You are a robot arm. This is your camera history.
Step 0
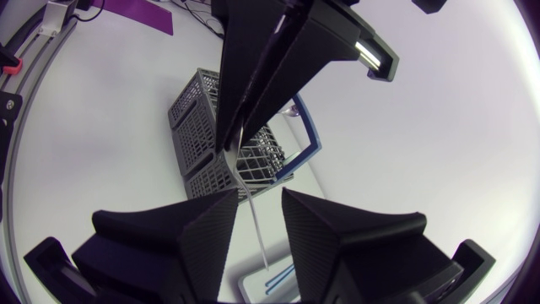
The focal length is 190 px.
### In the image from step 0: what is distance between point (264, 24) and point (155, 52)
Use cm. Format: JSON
{"result_cm": 49.7}

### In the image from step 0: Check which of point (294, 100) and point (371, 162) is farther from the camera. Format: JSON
{"result": "point (371, 162)"}

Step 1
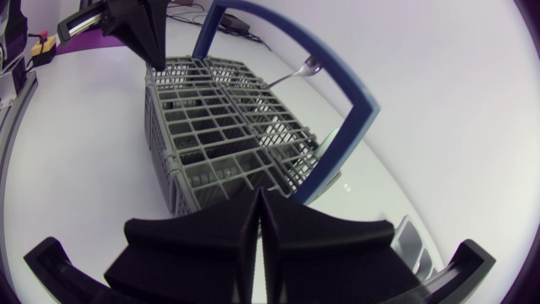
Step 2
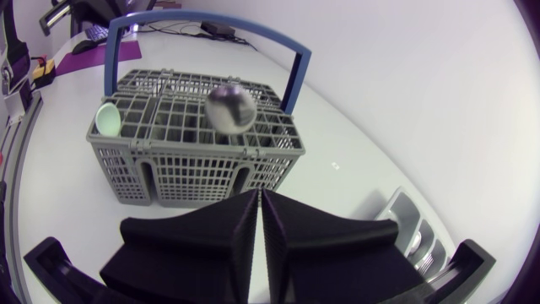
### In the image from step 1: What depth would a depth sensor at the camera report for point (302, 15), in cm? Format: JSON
{"result_cm": 66.7}

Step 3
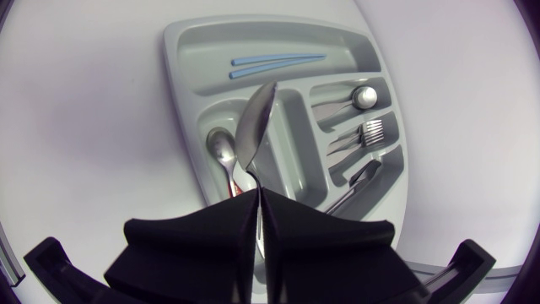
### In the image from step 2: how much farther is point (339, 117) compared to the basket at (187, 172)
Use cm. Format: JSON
{"result_cm": 41.9}

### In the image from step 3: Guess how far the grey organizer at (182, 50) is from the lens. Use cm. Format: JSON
{"result_cm": 16.8}

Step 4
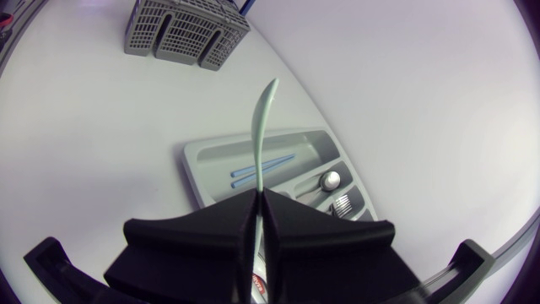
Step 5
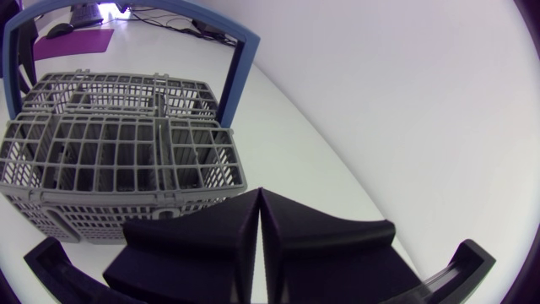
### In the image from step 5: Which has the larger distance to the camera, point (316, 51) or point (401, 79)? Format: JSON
{"result": "point (316, 51)"}

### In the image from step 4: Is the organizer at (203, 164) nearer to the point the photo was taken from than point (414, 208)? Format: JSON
{"result": true}

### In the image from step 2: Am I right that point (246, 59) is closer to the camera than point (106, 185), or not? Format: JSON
{"result": false}

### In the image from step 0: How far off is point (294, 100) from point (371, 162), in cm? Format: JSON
{"result_cm": 54.6}

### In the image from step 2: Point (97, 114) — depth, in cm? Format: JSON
{"result_cm": 12.0}

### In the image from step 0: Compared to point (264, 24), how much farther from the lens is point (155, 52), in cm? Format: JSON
{"result_cm": 35.5}

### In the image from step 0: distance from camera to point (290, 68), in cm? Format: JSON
{"result_cm": 7.6}

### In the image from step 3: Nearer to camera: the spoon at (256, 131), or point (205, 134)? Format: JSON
{"result": "spoon at (256, 131)"}

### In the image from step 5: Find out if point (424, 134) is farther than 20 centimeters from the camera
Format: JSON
{"result": true}

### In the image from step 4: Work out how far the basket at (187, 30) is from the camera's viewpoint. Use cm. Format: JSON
{"result_cm": 26.9}

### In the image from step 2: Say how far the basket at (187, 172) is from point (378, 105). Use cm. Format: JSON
{"result_cm": 58.1}

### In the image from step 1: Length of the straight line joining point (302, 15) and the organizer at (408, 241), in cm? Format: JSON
{"result_cm": 85.7}

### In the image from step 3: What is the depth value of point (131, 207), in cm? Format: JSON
{"result_cm": 13.7}

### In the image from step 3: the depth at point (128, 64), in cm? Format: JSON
{"result_cm": 14.5}

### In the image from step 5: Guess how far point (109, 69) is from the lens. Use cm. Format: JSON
{"result_cm": 31.8}

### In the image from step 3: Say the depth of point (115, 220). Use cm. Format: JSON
{"result_cm": 12.7}

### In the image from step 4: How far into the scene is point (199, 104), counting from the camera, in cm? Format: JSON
{"result_cm": 30.5}

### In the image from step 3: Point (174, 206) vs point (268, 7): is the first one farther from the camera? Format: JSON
{"result": false}

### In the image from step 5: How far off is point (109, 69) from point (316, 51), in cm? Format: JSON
{"result_cm": 56.9}

